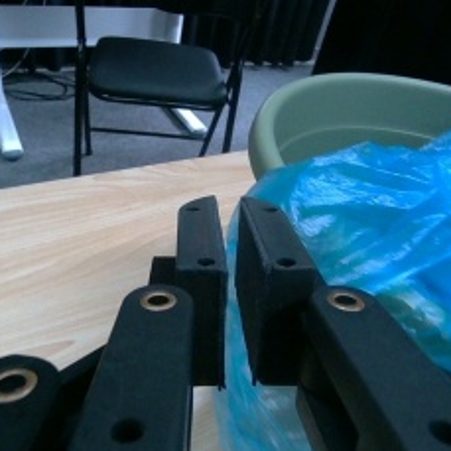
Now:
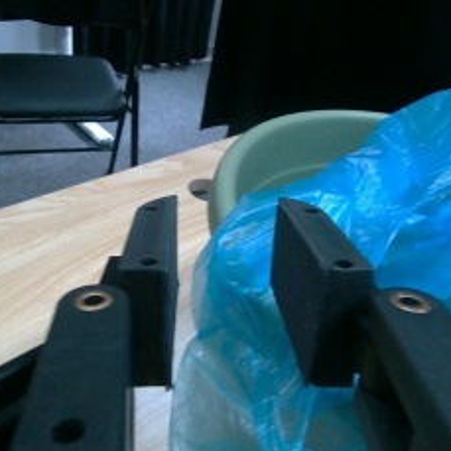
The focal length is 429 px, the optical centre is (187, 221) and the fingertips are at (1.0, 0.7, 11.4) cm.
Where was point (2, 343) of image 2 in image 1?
[96, 289]
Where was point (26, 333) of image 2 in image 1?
[118, 284]
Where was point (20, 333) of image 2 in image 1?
[113, 283]
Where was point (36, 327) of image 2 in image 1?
[127, 281]
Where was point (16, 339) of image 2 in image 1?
[109, 288]
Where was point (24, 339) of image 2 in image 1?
[117, 289]
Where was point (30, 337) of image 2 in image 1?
[120, 288]
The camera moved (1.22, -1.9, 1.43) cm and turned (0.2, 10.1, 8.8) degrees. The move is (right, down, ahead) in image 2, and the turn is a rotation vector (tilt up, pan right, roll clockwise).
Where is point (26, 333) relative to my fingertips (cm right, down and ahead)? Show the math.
Match in image 1: (118, 284)
Lens distortion: small
Without the rotation = (118, 284) rotated by (-0.2, -10.1, -8.8) degrees = (49, 305)
Disparity in y = 305 − 333 = -28 px
Pixels from centre = 305 − 221 = 84 px
Depth = (focal length × move down − pixels from centre × move ahead) ÷ disparity = (429 × (-1.9) − 84 × 1.43) ÷ (-28) = (-815.1 − 120.12) ÷ (-28) = -935.22 ÷ (-28) = 33.4 cm
Right of the camera = (x − centre x) × depth ÷ focal length = (26 − 187) × 33.4 ÷ 429 = -12.5 cm
Down from the camera = (y − centre y) × depth ÷ focal length = (333 − 221) × 33.4 ÷ 429 = 8.7 cm
From the fingertips = (right, down, depth) − fingertips = (-12.5, 8.7, 33.4) − (1.0, 0.7, 11.4) = (-13.5, 8.0, 22.0) cm
Between the fingers? no
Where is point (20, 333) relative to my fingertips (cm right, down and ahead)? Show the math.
Match in image 1: (113, 283)
Lens distortion: small
Without the rotation = (113, 283) rotated by (-0.2, -10.1, -8.8) degrees = (43, 304)
Disparity in y = 304 − 333 = -29 px
Pixels from centre = 304 − 221 = 83 px
Depth = (focal length × move down − pixels from centre × move ahead) ÷ disparity = (429 × (-1.9) − 83 × 1.43) ÷ (-29) = (-815.1 − 118.69) ÷ (-29) = -933.79 ÷ (-29) = 32.2 cm
Right of the camera = (x − centre x) × depth ÷ focal length = (20 − 187) × 32.2 ÷ 429 = -12.5 cm
Down from the camera = (y − centre y) × depth ÷ focal length = (333 − 221) × 32.2 ÷ 429 = 8.4 cm
From the fingertips = (right, down, depth) − fingertips = (-12.5, 8.4, 32.2) − (1.0, 0.7, 11.4) = (-13.5, 7.7, 20.8) cm
Between the fingers? no
